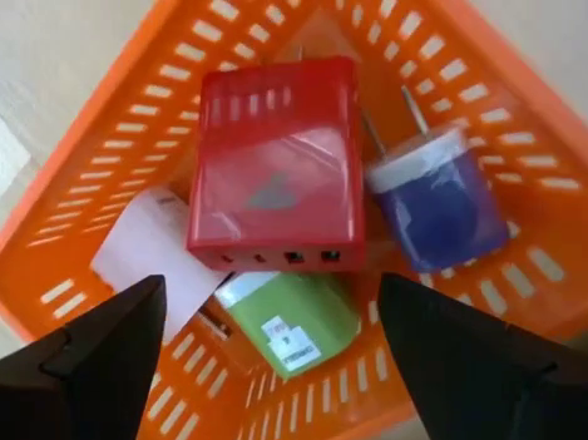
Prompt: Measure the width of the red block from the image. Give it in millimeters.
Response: 41 mm.

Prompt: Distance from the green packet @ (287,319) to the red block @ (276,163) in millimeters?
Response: 56 mm.

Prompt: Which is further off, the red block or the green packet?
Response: The green packet.

